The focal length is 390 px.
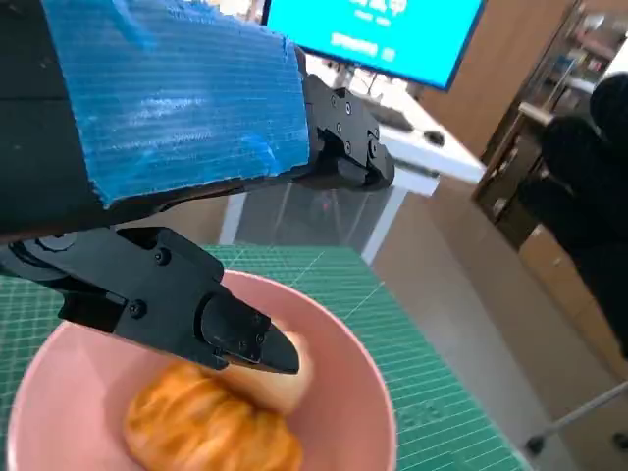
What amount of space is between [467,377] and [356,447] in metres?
1.487

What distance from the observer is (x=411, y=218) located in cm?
263.1

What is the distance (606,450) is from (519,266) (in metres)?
1.333

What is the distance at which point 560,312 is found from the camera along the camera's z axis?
2216mm

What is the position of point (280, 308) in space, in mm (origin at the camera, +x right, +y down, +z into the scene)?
(-26, 56, 305)

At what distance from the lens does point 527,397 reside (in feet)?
5.046

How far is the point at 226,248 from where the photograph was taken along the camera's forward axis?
46.7 cm

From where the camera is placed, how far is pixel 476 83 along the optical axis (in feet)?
10.698

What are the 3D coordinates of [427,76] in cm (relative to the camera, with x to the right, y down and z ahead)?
(34.5, -48.8, 115.3)

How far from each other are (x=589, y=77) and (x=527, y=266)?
1.472 meters

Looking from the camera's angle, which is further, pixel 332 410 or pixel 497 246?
pixel 497 246

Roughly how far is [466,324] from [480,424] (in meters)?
1.578

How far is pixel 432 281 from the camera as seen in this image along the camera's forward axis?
80.53 inches

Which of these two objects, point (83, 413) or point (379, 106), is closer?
point (83, 413)

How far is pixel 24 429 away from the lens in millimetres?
162

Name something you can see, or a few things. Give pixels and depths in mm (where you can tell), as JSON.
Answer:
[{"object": "bread", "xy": [211, 426], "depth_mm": 226}, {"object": "roll", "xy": [284, 379]}, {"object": "bowl", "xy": [367, 392], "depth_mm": 254}]

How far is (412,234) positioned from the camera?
7.972 ft

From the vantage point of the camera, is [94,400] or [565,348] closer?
[94,400]
